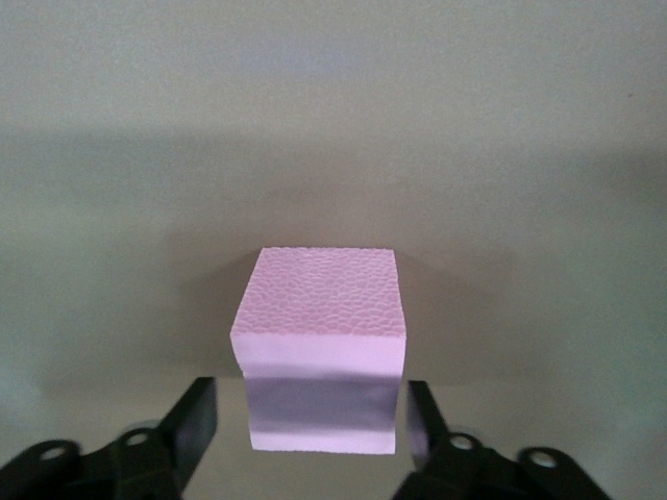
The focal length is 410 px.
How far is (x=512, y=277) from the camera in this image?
0.198 metres

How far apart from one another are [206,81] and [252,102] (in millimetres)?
19

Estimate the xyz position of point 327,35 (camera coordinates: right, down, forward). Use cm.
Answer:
(-0.3, -8.1, 14.9)

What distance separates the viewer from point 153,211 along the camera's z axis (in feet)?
0.606

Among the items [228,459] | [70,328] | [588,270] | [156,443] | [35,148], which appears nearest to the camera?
[156,443]

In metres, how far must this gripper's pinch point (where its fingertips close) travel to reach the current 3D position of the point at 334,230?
0.077

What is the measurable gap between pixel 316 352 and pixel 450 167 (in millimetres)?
97

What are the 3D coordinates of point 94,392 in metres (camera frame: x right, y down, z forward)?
(-0.146, 0.083, 0.240)

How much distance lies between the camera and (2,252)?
0.646 feet

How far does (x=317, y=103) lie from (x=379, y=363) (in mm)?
102

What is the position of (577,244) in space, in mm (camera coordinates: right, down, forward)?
(114, -5, 189)

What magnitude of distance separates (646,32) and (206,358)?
9.71 inches

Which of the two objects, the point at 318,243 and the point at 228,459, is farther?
the point at 228,459

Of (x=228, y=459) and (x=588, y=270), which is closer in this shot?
(x=588, y=270)

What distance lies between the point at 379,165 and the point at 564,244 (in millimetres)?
96

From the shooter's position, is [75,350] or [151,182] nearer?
[151,182]

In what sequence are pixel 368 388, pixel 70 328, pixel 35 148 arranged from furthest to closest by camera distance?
pixel 70 328, pixel 35 148, pixel 368 388

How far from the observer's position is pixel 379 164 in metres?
0.172

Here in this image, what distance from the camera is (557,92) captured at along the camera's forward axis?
15.9 centimetres

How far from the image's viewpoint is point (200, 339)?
0.720 ft

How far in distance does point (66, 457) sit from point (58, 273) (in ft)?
0.431

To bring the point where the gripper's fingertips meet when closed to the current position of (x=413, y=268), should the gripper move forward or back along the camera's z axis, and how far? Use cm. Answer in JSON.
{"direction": "forward", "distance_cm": 3.1}

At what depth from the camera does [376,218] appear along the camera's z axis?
0.183m

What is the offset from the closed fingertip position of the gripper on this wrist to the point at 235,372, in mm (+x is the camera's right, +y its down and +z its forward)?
(-48, 5, 66)

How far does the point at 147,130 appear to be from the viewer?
0.167 meters

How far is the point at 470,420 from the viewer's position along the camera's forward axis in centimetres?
24.6

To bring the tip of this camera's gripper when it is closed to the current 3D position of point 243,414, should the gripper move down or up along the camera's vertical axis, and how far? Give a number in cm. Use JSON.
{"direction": "down", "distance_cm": 3.5}
